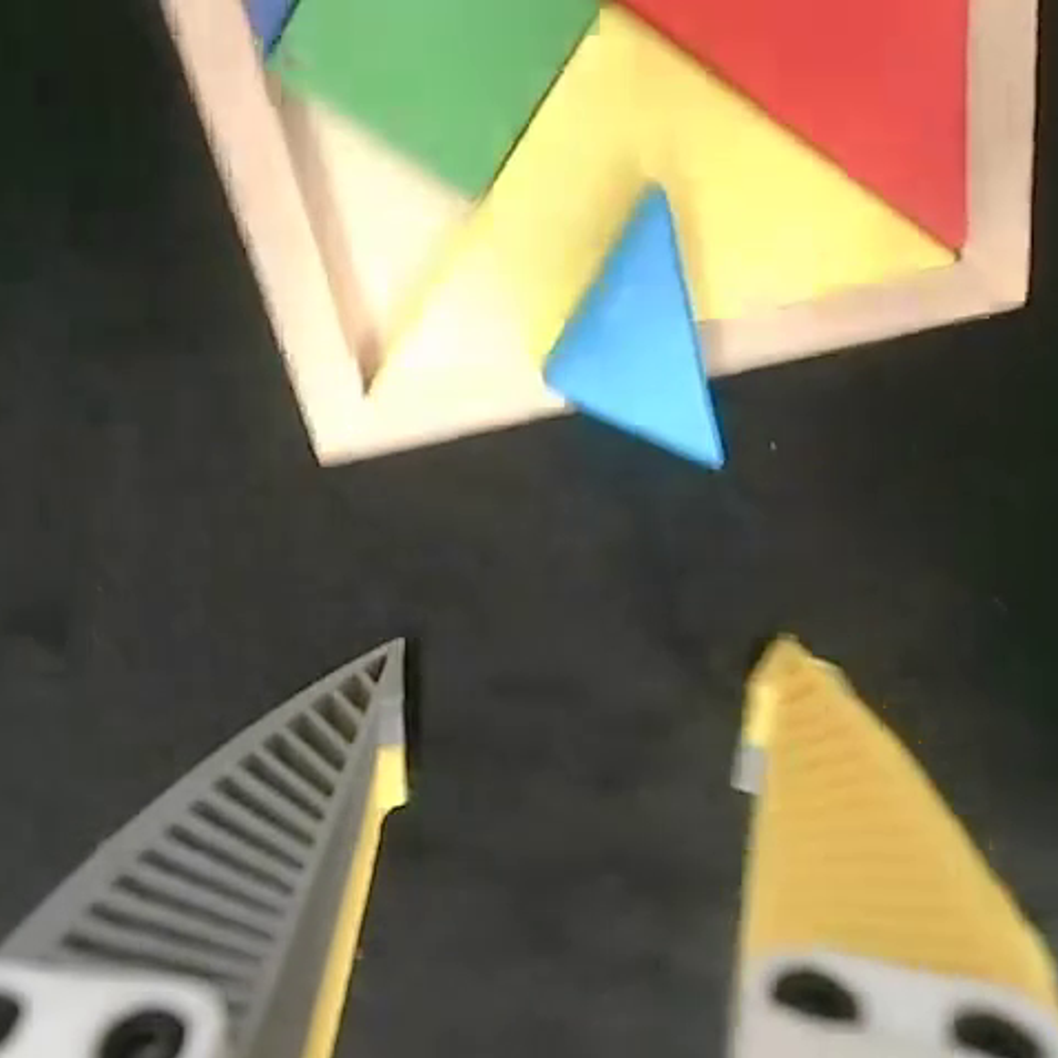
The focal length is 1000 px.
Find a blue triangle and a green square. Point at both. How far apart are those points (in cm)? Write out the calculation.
Blue triangle: pixel (636, 341), depth ≈ 15.4 cm
Green square: pixel (441, 78), depth ≈ 14.5 cm
Difference across the image ≈ 4.7 cm
Depth difference = 15.4 − 14.5 = 0.9 cm
Total distance = √(difference across the image² + depth difference²) = √(4.7² + 0.9²) = 4.8 cm
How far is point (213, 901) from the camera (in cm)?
8.6
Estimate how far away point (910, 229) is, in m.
0.160
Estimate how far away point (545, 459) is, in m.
0.182
